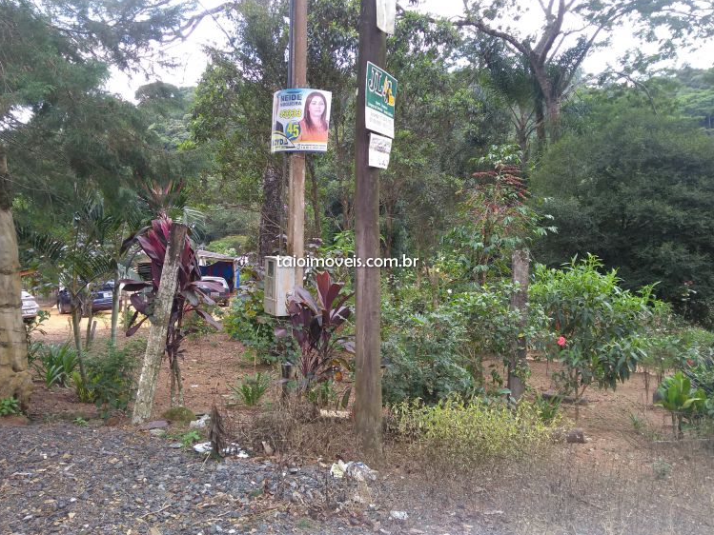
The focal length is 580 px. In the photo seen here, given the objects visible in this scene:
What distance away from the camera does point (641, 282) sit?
12.1 meters

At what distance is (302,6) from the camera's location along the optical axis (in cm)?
593

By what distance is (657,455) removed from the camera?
5165 millimetres

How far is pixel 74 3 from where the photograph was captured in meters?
6.10

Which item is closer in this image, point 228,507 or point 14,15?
point 228,507

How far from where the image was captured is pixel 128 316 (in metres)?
11.2

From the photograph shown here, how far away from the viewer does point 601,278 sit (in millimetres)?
6267

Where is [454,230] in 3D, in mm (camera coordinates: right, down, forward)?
(1228, -465, 7325)

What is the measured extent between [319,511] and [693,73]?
3595 centimetres

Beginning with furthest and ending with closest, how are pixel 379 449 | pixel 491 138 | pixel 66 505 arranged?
pixel 491 138, pixel 379 449, pixel 66 505

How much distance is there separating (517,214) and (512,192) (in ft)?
1.20

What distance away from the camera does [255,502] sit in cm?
364

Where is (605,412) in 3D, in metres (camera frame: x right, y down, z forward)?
(3.07, 1.80, 7.21)

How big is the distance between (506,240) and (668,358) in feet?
7.90

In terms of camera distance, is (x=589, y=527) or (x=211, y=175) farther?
(x=211, y=175)

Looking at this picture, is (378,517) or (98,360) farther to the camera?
(98,360)

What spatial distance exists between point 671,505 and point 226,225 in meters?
27.8

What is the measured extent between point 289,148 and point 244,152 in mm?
6663

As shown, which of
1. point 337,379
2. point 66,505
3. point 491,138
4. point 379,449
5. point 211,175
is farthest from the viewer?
point 491,138

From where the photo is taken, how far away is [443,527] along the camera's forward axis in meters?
3.56

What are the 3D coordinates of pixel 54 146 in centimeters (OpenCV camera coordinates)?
(-301, -121, 569)

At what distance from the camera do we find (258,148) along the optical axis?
11789mm

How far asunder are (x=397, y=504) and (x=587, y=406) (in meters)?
4.57
